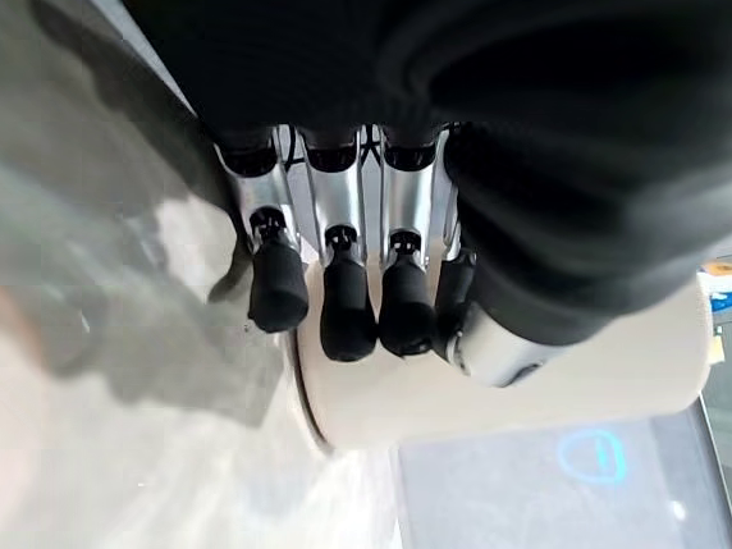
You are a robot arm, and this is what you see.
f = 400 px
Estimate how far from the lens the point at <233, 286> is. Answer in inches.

5.0 in

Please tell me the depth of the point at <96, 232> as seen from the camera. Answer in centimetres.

7.8 cm

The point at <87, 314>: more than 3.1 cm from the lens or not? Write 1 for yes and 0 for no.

1

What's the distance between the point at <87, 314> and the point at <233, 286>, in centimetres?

5.5 cm

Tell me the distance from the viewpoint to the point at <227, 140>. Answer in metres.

0.101 m

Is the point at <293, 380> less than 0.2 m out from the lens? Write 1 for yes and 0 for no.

1

